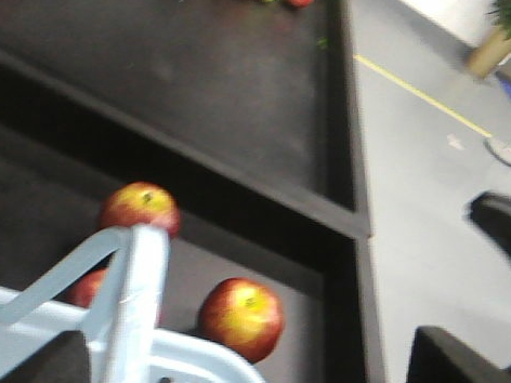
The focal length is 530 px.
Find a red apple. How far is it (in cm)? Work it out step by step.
Position in the image: (239, 315)
Endpoints: (208, 296), (280, 336)
Size in pixels = √((280 - 208)² + (336 - 296)²) = 82 px
Actual size ≈ 7.4 cm
Distance = focal length · actual size / size in pixels = 530 · 7.4 / 82 = 47.8 cm
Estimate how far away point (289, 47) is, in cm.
112.0
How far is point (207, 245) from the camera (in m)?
0.61
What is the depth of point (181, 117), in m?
0.75
